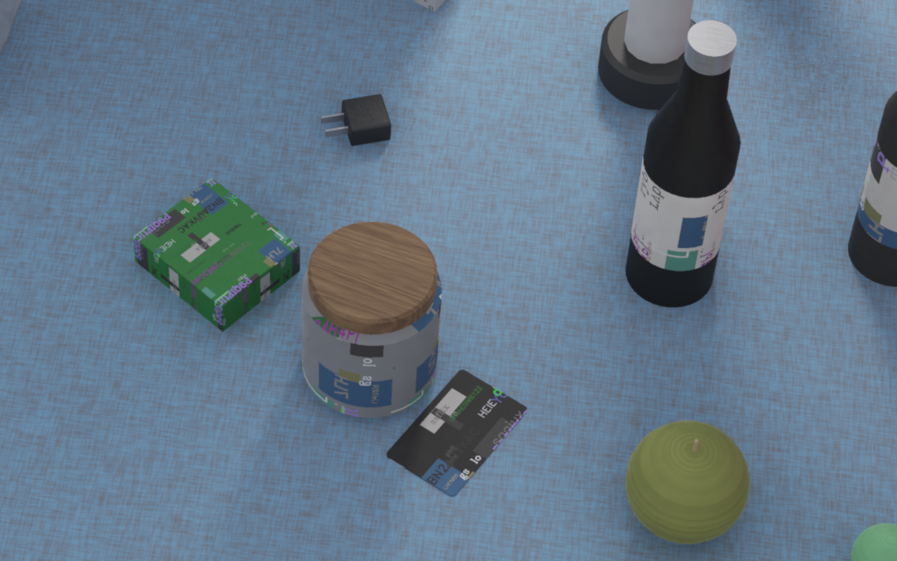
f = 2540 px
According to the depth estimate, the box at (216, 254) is 1.68 m from the camera.
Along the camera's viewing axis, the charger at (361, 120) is 1.78 m out.
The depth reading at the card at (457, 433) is 1.64 m.
